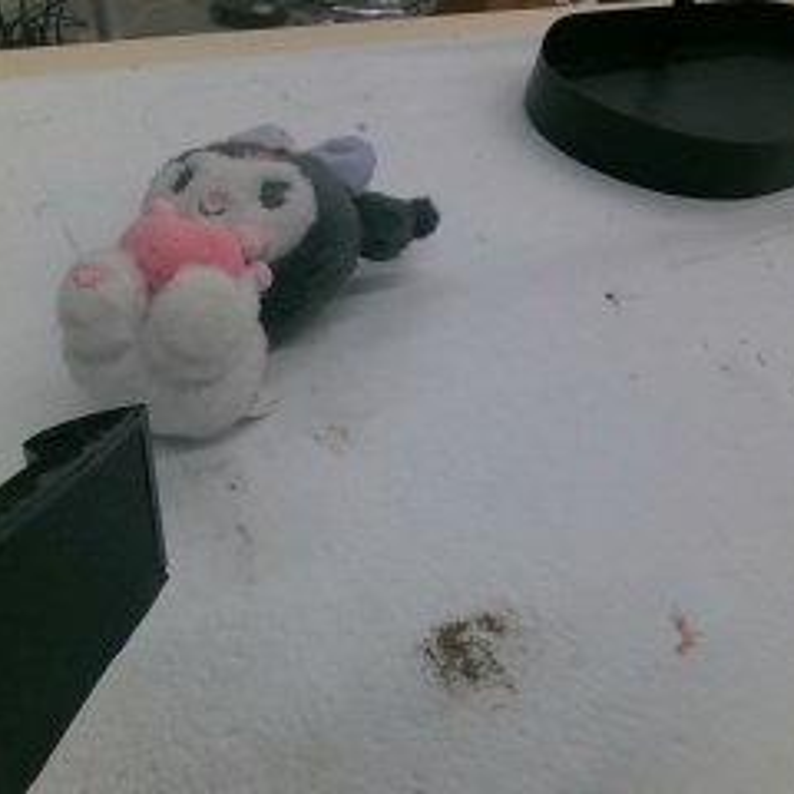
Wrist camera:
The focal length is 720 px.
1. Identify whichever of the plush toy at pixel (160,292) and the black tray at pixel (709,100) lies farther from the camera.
The black tray
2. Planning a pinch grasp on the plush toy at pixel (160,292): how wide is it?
4.6 cm
